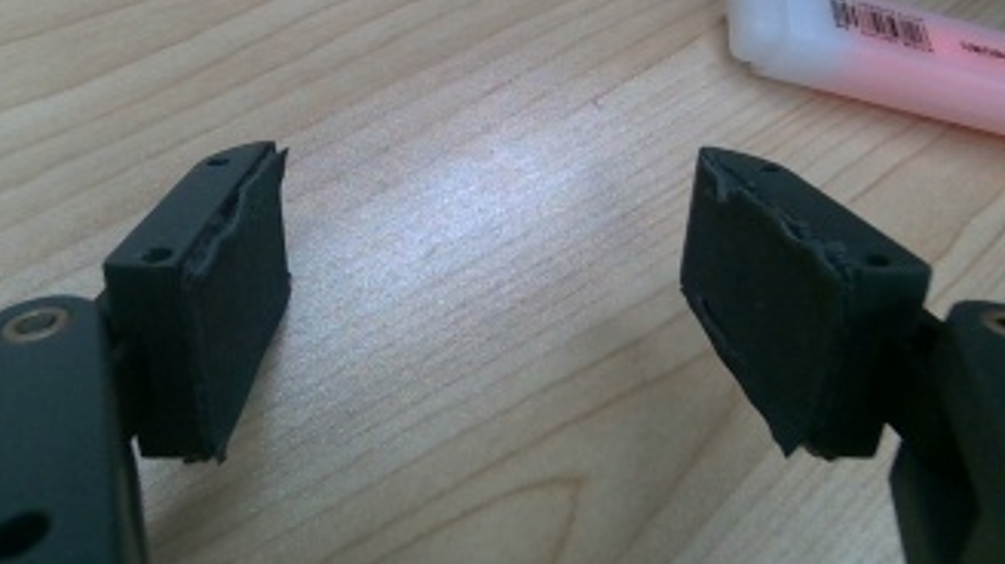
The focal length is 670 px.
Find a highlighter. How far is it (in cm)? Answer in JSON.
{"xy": [825, 38], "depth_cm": 13.8}
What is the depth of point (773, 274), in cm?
7.8
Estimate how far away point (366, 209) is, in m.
0.115
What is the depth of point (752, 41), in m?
0.143
